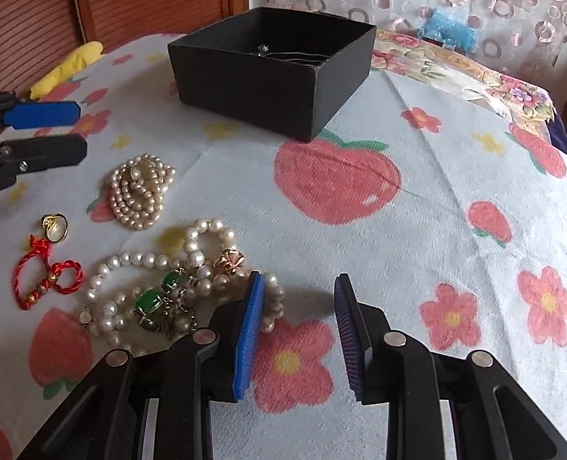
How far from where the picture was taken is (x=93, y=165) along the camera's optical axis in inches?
7.34

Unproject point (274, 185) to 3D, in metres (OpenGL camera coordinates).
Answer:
(-0.006, 0.026, -0.169)

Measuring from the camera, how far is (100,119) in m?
0.223

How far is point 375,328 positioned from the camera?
0.281 ft

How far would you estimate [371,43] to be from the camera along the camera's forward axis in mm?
202

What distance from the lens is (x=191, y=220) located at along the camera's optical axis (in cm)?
15.6

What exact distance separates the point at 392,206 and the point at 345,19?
18.2cm

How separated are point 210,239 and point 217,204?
0.026m

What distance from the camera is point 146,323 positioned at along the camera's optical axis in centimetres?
11.5

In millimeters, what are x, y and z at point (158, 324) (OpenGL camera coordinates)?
(-55, -42, -116)

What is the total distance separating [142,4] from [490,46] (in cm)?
195.8

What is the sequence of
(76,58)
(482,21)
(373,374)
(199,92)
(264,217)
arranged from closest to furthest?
(373,374)
(264,217)
(199,92)
(76,58)
(482,21)

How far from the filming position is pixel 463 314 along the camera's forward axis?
0.397 feet

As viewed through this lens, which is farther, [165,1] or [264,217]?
[165,1]

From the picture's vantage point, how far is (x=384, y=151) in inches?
7.36

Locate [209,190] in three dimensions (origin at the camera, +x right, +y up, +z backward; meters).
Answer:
(-0.044, 0.023, -0.169)

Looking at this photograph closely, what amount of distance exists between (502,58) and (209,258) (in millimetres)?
2134

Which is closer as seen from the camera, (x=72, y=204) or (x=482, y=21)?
(x=72, y=204)

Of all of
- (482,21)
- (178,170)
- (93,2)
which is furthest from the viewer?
(482,21)

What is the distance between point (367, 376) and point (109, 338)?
0.384 feet

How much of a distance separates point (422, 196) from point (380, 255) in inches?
2.11

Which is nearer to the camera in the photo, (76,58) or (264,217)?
(264,217)

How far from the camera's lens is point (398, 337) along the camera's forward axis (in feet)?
0.254
